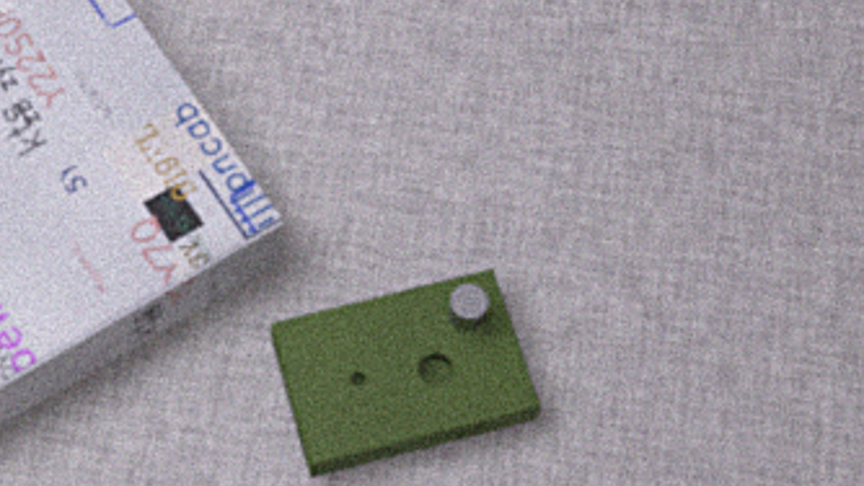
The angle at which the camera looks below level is 64 degrees.
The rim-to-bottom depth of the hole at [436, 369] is 5mm.
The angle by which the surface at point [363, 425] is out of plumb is 90 degrees.
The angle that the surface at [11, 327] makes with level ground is 0 degrees.
